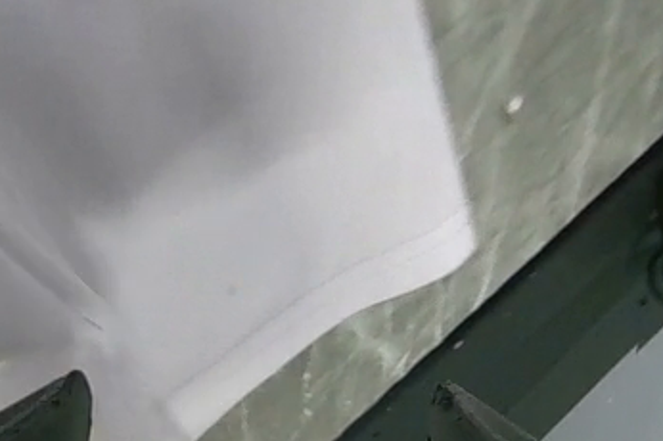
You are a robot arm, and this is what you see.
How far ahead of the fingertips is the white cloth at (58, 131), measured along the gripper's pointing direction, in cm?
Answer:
4.7
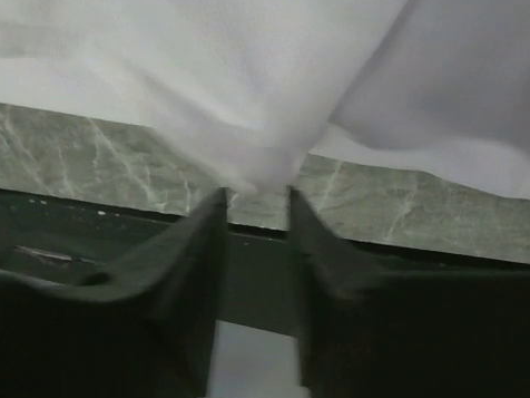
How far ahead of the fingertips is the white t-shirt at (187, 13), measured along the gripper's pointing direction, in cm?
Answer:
6.1
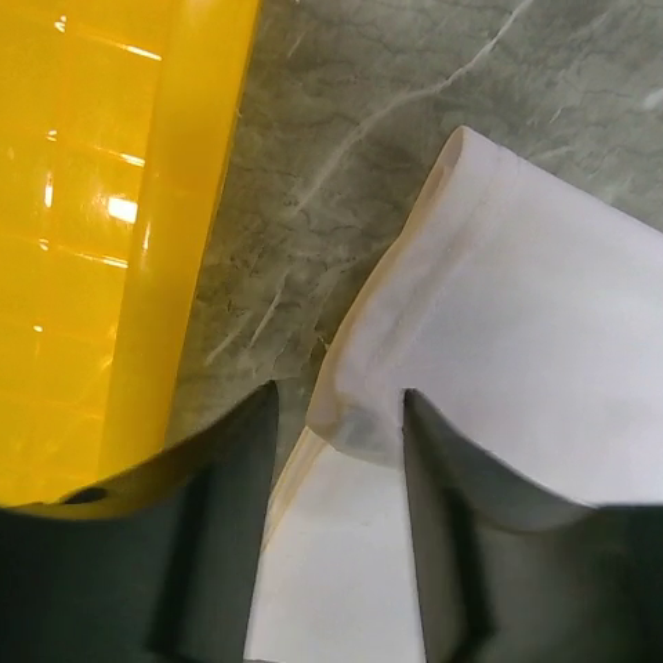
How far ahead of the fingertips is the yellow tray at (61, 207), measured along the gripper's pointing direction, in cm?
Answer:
3.6
